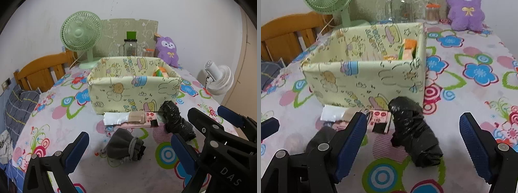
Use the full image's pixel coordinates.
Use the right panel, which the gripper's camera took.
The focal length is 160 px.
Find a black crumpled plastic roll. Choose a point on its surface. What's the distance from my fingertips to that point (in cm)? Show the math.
Where the fingertips would meet: at (414, 117), depth: about 12.9 cm
Black crumpled plastic roll: at (414, 131), depth: about 19.1 cm
Forward = object depth - fingertip depth = 19.1 - 12.9 = 6.2 cm
Right of the fingertips: about 0.1 cm
Down from the fingertips: about 3.7 cm
Straight-line distance = sqrt(forward^2 + right^2 + down^2) = sqrt(6.2^2 + 0.1^2 + 3.7^2) = 7.2 cm
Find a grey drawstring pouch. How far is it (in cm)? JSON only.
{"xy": [321, 137], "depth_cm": 17.9}
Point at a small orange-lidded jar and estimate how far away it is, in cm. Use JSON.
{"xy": [432, 13], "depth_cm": 56.9}
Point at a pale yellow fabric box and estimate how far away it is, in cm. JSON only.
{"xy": [363, 77], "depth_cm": 21.2}
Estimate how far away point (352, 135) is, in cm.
8.6
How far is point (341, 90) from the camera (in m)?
0.229
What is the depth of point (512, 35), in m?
0.655
